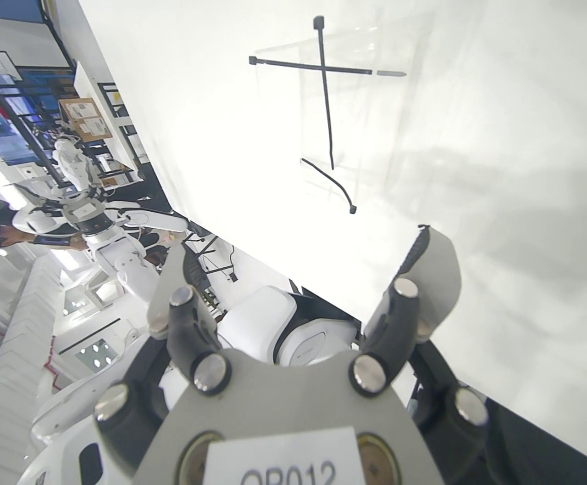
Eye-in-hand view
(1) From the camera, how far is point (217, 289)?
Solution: 4195 millimetres
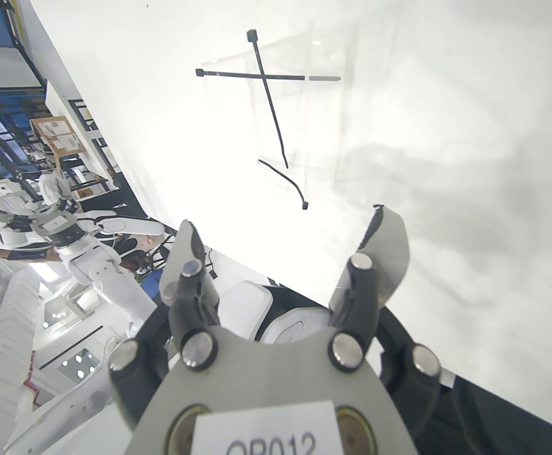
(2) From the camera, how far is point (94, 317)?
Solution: 4094 millimetres
